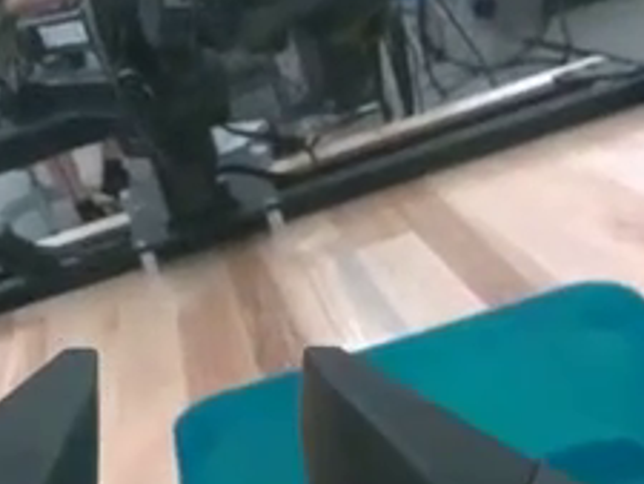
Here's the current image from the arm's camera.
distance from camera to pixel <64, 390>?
8.9cm
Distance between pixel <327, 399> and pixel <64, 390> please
2.7cm
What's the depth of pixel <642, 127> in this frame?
76.5cm
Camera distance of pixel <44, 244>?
77.1cm
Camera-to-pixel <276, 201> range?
76.1cm
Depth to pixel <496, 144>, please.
80.1cm
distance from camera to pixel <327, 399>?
9.8cm
